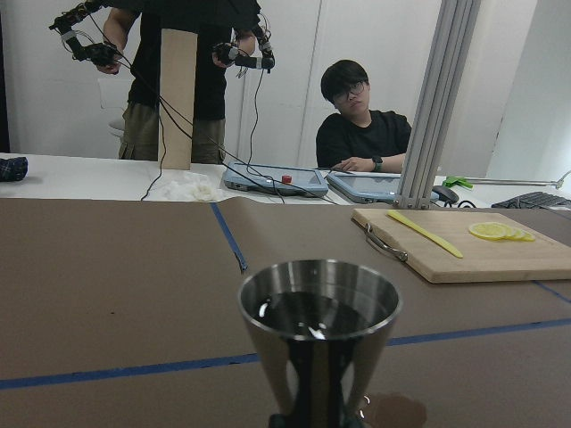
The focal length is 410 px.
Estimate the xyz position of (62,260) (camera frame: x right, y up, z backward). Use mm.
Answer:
(-251, -50, -464)

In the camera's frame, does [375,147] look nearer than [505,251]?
No

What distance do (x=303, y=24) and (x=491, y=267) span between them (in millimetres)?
2292

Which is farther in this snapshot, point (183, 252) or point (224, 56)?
point (224, 56)

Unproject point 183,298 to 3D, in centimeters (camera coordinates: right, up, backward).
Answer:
(-10.5, -8.4, -42.5)

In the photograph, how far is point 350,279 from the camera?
17.9 centimetres

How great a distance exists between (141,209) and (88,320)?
0.292 meters

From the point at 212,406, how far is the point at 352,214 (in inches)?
18.83

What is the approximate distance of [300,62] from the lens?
2568 mm

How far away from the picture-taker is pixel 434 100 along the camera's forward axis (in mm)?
741

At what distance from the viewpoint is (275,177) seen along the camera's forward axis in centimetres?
120.4

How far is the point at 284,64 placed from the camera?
254.0cm

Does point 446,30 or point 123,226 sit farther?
point 446,30

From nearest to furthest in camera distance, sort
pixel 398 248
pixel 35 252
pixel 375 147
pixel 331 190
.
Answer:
pixel 35 252 < pixel 398 248 < pixel 331 190 < pixel 375 147

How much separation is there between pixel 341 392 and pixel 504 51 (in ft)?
9.067

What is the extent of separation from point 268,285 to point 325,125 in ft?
5.726

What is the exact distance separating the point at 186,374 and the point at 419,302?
28.1 centimetres

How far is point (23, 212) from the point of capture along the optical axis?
57.2cm

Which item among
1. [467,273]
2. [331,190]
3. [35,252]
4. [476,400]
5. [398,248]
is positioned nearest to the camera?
[476,400]

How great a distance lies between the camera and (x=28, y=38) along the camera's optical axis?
79.81 inches

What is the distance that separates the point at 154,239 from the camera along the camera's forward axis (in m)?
0.547

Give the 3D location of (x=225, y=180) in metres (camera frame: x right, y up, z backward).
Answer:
(-0.167, 0.099, -1.143)

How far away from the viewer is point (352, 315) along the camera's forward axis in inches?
6.93
